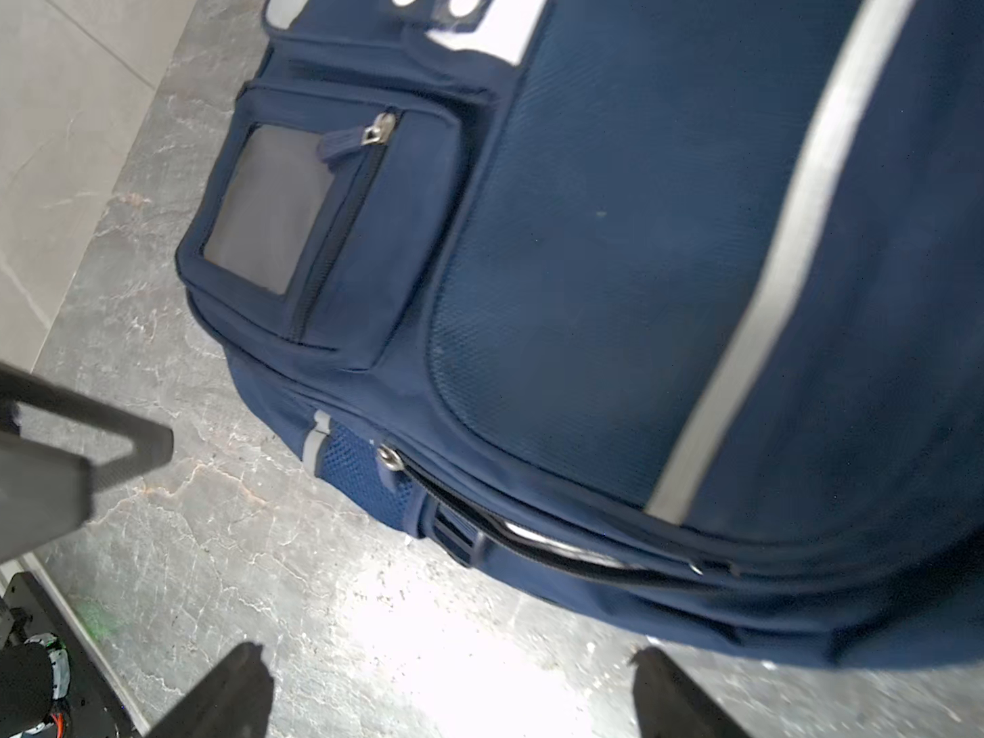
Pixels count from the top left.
**The white reflective strip located at (853,55): lateral and vertical shift needed to align the TCP in cm? A rough figure will do.**
To aim the arm at the white reflective strip located at (853,55), jog it 12 centimeters to the right and 12 centimeters up.

**Please check if the fingers are aligned to the navy backpack located at (664,289) within 4.2 centimeters. Write 1 for yes and 0 for no.**
0

**Guess how far the navy backpack located at (664,289) is from the lens. Answer in cm. A rough figure will do.**
From the viewpoint of this photo, the navy backpack located at (664,289) is 15 centimeters away.

